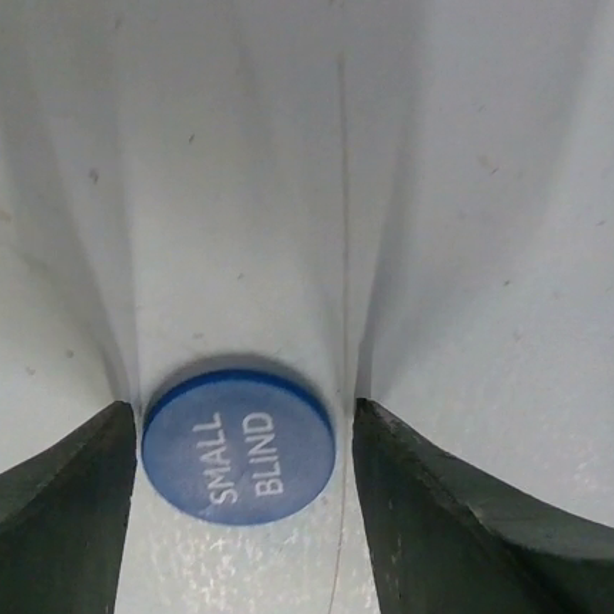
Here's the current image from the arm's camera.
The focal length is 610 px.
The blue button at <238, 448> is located 9 mm from the end effector's fingertips.
